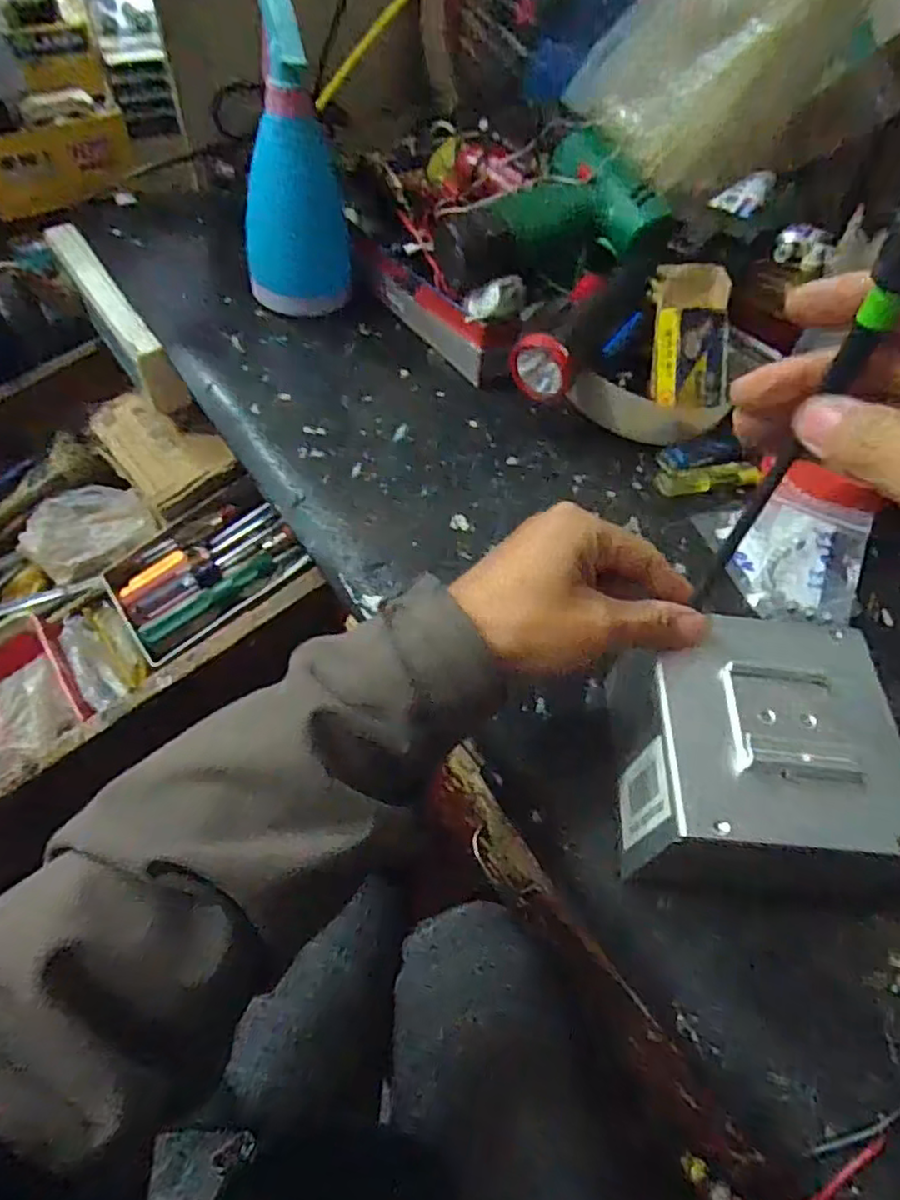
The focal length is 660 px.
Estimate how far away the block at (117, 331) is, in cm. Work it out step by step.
Edge pixels: (52, 226), (178, 411)
True size ≈ 18.9 cm
Size in pixels = √((178 − 52)² + (411 − 226)²) = 224 px
Distance = focal length × true size ÷ size in pixels = 660 × 18.9 ÷ 224 = 55.7 cm
